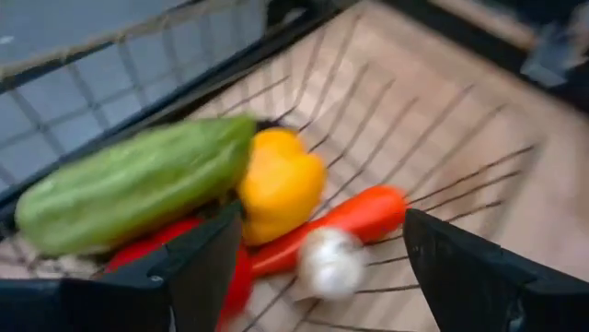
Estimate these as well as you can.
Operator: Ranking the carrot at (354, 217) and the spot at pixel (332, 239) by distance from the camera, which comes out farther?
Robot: carrot at (354, 217)
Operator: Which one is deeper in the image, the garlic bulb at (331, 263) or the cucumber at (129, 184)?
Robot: garlic bulb
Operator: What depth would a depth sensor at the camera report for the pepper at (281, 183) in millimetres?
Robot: 210
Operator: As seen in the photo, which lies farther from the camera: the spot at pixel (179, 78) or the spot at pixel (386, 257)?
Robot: spot at pixel (179, 78)
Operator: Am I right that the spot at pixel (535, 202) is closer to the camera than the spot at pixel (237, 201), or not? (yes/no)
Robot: no
